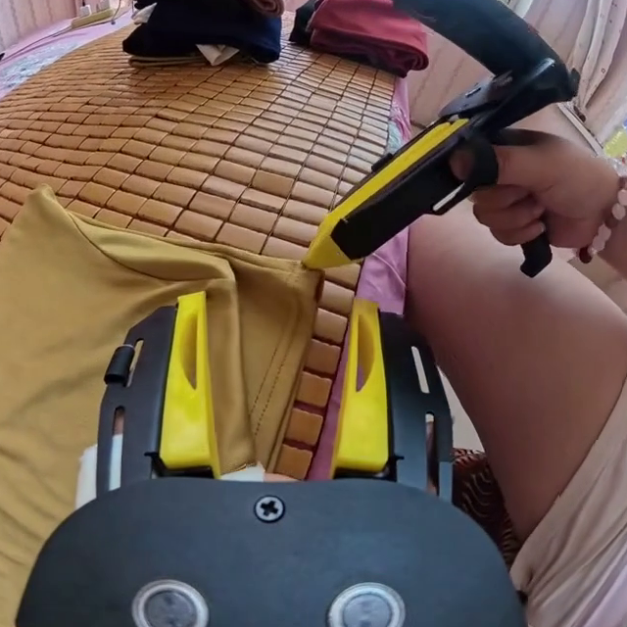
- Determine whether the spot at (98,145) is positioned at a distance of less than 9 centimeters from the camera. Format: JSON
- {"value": false}
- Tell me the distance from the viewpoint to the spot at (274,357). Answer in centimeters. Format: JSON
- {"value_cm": 18.1}
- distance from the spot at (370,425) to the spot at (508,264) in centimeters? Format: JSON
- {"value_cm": 20.9}
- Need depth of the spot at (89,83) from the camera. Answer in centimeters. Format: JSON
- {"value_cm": 26.9}
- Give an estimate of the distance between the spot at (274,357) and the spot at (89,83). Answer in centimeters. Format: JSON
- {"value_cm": 56.8}
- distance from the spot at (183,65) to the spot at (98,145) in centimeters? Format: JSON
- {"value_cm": 25.5}
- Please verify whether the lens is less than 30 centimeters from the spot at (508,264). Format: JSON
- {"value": true}
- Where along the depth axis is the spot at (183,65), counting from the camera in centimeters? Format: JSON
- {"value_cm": 31.8}
